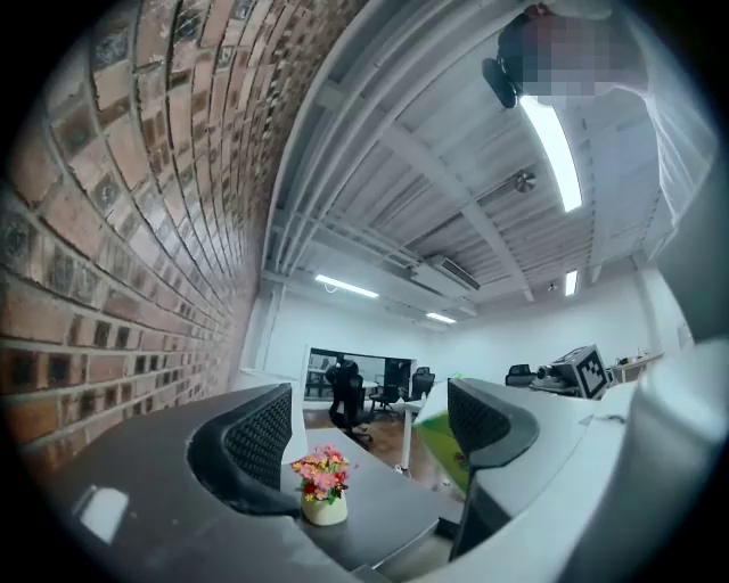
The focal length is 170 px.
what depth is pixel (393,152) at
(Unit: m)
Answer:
About 1.409 m
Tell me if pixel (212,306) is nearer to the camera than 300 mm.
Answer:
No
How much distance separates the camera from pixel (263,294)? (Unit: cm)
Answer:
About 348.5 cm
